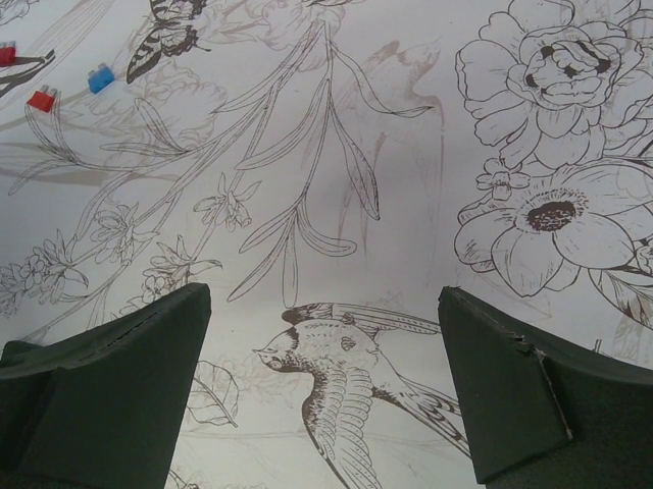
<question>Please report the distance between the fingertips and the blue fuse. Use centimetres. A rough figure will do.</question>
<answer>approximately 25 cm</answer>
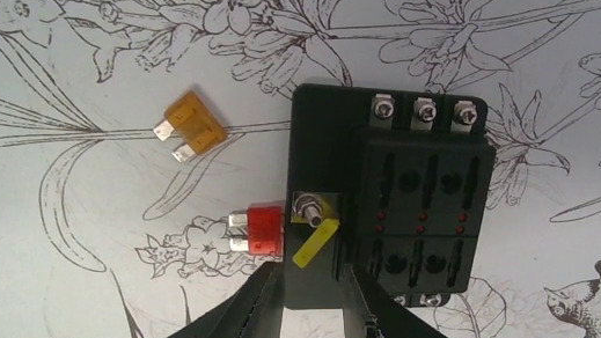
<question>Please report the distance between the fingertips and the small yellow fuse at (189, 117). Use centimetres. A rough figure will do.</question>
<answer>approximately 6 cm</answer>
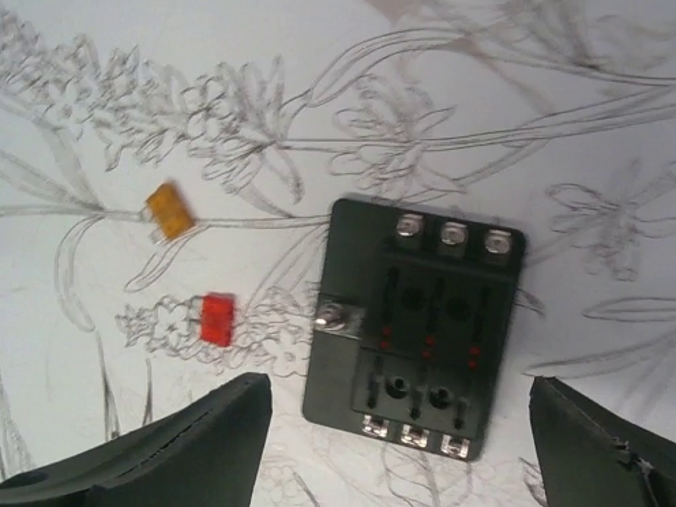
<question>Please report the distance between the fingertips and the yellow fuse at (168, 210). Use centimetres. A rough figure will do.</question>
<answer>approximately 12 cm</answer>
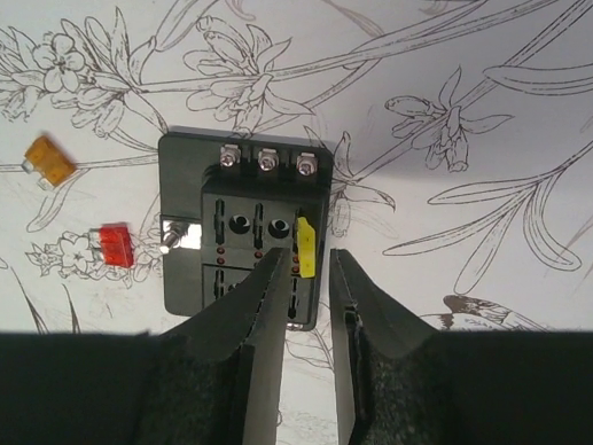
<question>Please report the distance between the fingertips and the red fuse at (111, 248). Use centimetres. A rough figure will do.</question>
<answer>approximately 10 cm</answer>
